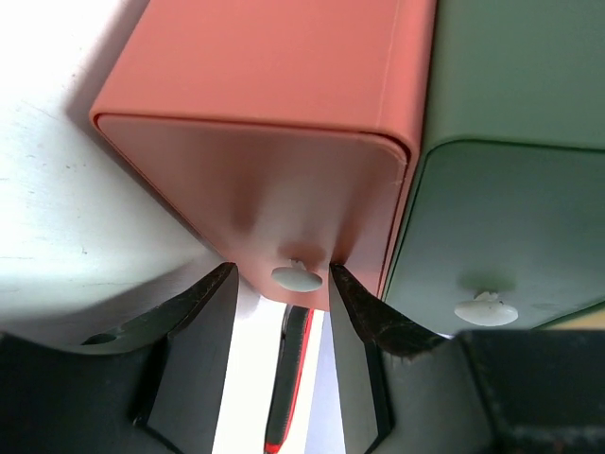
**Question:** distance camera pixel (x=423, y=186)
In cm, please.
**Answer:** Close to 8cm.

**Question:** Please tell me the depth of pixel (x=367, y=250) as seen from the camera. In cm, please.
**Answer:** It's 12cm away.

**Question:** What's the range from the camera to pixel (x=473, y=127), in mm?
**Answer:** I'd estimate 63mm.

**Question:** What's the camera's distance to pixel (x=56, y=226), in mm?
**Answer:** Approximately 84mm.

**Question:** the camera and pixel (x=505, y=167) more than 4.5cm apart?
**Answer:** Yes

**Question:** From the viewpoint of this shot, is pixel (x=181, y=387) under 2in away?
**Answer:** No

